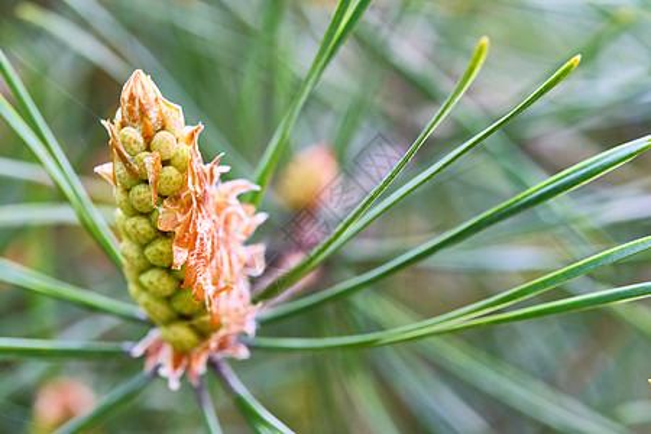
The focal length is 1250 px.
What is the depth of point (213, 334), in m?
0.15
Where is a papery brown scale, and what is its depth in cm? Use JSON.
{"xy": [154, 172], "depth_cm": 12.7}
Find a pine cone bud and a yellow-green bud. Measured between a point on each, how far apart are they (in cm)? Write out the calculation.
Pine cone bud: pixel (180, 233), depth ≈ 13.0 cm
Yellow-green bud: pixel (180, 336), depth ≈ 14.6 cm
Offset across the image ≈ 1.2 cm
Depth offset = 14.6 - 13.0 = 1.6 cm
Straight-line distance = √(offset across the image² + depth offset²) = √(1.2² + 1.6²) = 2.0 cm
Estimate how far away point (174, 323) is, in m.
0.15
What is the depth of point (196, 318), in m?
0.15
